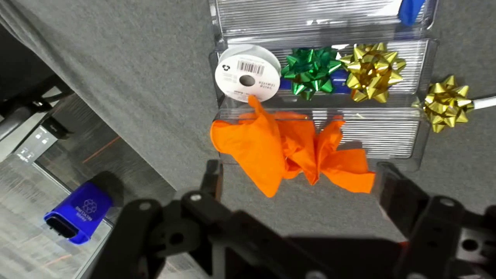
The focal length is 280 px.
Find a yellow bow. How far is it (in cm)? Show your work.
Pixel: (372, 73)
Edges: (373, 45), (373, 99)
Size in pixels = 99 - 45 = 54 px
Real size ≈ 6.0 cm
Distance from the camera = focal length × real size / size in pixels = 280 × 6.0 / 54 = 31.1 cm
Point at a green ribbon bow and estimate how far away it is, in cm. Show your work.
Pixel: (311, 70)
Edges: (282, 75), (333, 71)
Size in pixels = √((333 - 282)² + (75 - 71)²) = 51 px
Real size ≈ 5.9 cm
Distance from the camera = focal length × real size / size in pixels = 280 × 5.9 / 51 = 32.4 cm
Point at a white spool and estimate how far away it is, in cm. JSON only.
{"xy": [248, 78], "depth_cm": 35.3}
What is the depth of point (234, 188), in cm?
58.2
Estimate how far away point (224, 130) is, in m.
0.348
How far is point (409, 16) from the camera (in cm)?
32.4
